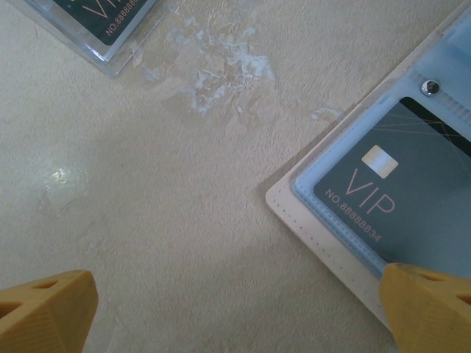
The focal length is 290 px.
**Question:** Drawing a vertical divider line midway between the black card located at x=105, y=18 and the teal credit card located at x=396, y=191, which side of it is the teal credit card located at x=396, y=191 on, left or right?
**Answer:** right

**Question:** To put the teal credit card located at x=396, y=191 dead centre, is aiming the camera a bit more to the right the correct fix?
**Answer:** yes

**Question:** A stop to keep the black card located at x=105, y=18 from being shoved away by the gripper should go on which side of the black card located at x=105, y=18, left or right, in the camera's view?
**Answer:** left

